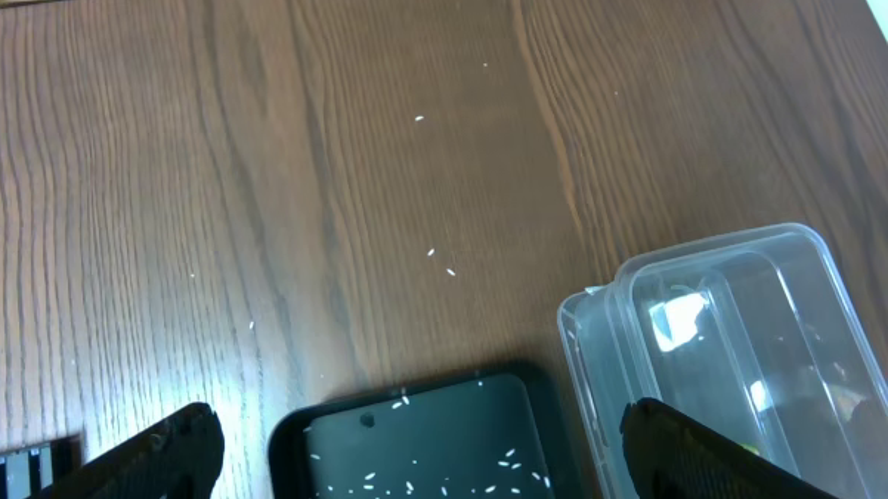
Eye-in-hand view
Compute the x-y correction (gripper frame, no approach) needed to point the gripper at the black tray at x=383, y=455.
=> Left by 0.024m, then down by 0.193m
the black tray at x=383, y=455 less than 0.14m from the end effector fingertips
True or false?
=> False
